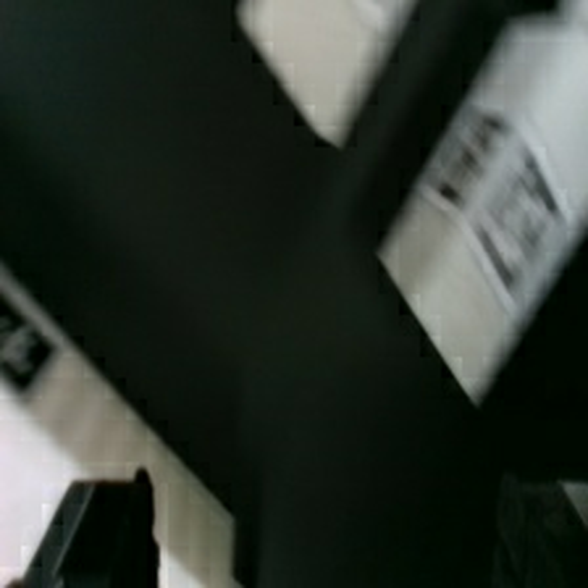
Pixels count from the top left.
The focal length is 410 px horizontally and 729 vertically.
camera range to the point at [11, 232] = 137 millimetres
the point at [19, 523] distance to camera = 142 millimetres
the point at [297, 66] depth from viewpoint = 127 millimetres
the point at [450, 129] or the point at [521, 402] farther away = the point at [521, 402]
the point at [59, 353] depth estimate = 142 millimetres
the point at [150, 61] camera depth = 135 millimetres
